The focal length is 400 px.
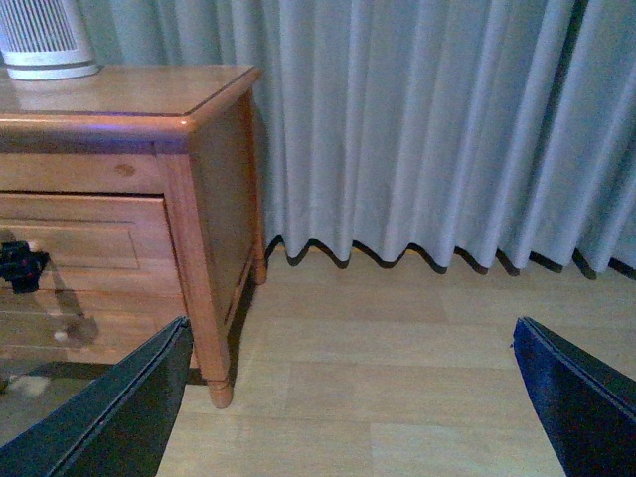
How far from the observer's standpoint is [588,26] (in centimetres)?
72.1

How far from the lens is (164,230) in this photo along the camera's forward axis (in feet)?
1.540

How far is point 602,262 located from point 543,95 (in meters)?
0.475

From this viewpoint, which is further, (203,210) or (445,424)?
(445,424)

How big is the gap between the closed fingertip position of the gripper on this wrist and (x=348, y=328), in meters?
0.795

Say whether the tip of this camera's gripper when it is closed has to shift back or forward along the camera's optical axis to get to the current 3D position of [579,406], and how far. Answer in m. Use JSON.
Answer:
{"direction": "back", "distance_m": 0.021}

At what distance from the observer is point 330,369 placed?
77.5 cm

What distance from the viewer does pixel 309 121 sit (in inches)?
34.65

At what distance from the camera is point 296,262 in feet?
3.569

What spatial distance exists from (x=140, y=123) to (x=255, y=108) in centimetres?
48.6

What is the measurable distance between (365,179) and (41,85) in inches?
25.68

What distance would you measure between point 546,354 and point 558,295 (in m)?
1.055

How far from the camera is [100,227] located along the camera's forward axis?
1.533ft

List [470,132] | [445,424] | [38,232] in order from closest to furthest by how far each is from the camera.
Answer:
1. [38,232]
2. [445,424]
3. [470,132]

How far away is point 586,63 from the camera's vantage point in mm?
784

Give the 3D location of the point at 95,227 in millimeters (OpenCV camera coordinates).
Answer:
(-264, -19, 467)

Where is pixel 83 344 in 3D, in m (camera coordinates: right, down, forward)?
(-0.339, 0.146, 0.568)

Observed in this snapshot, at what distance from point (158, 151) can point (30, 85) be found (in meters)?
0.335

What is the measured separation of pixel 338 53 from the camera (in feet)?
2.636

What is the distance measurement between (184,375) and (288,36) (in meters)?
0.786

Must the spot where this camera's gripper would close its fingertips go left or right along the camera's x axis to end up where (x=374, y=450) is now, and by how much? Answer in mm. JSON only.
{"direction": "right", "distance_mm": 81}

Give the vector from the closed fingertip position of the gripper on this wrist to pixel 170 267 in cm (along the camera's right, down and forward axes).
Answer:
(-19.4, 0.8, 39.6)

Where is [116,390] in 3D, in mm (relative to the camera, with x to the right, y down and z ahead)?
(-37, 27, 73)

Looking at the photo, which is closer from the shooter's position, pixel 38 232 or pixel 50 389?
pixel 38 232

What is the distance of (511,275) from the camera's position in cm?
105.0

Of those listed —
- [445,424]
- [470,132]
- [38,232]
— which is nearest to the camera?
[38,232]

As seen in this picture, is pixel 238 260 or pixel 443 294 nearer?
pixel 238 260
